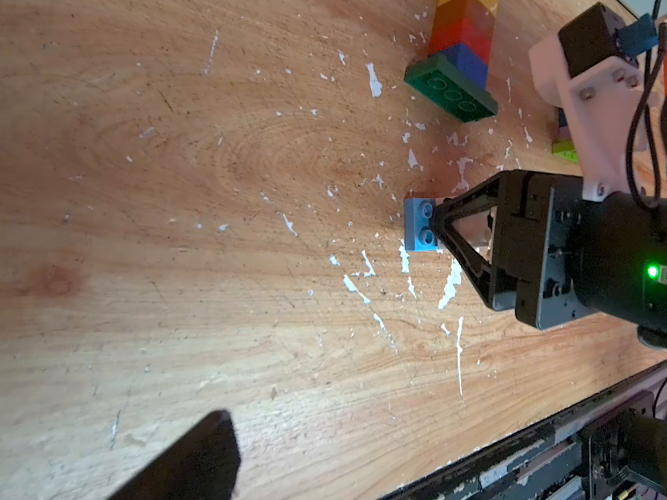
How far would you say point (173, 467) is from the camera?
0.09 m

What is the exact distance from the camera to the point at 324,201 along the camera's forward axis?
23.9 cm

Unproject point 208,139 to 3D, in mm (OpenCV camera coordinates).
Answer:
(-54, -48, 207)

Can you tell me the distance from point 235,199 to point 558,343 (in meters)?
0.32

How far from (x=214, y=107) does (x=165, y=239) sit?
2.31 inches

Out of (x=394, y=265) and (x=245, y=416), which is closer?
(x=245, y=416)

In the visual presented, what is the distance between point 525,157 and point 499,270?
187 millimetres

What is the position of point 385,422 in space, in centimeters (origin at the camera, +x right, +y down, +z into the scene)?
(3.4, 9.4, 26.5)

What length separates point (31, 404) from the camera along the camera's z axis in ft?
0.60

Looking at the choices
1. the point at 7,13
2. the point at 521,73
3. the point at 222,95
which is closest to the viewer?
the point at 7,13

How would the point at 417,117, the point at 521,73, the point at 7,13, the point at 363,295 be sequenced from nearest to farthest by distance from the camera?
the point at 7,13, the point at 363,295, the point at 417,117, the point at 521,73

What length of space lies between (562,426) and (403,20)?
365 mm

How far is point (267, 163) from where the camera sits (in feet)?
0.73

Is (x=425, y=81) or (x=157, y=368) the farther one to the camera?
(x=425, y=81)

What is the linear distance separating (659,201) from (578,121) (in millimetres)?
53

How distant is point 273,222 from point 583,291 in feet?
0.51

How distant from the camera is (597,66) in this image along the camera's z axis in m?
0.18

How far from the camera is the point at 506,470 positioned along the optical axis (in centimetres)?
33.5

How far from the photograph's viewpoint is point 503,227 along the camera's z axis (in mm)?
201

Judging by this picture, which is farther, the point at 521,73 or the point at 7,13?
the point at 521,73

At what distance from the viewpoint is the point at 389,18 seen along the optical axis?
260 millimetres

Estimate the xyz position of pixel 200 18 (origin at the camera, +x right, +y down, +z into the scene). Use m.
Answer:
(-0.059, -0.099, 0.203)

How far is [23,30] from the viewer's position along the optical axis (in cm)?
17.4
